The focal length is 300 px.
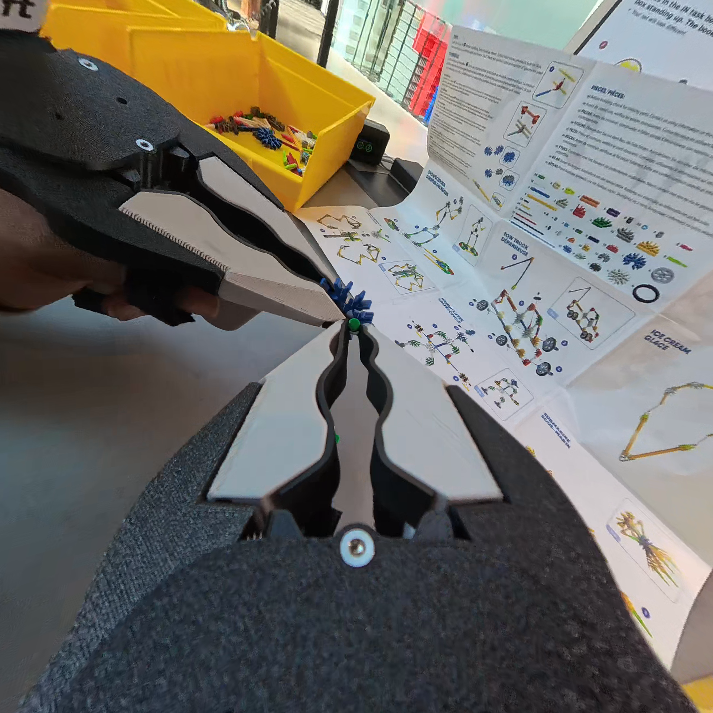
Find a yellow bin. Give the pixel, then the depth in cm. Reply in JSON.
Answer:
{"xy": [308, 115], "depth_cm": 53.3}

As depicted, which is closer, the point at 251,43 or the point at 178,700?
the point at 178,700

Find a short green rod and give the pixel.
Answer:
[353,323]

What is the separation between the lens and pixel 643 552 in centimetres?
26.8

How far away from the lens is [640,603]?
0.785ft

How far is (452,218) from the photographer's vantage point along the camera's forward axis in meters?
0.447

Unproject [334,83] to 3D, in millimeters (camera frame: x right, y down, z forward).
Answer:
(-37, -454, 498)

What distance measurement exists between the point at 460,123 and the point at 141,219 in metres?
0.426

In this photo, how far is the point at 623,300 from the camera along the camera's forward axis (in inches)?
11.67

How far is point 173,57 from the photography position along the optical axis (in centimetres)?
34.9

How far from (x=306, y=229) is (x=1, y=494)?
350 mm

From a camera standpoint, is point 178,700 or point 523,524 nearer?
point 178,700

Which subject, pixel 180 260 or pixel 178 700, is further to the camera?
pixel 180 260

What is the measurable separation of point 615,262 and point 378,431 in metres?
0.349

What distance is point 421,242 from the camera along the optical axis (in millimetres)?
465

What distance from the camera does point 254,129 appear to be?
1.588ft

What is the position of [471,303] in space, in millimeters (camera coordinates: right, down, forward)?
(159, -74, 413)

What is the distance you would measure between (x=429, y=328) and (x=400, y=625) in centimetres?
33.1

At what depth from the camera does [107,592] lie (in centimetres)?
4.9
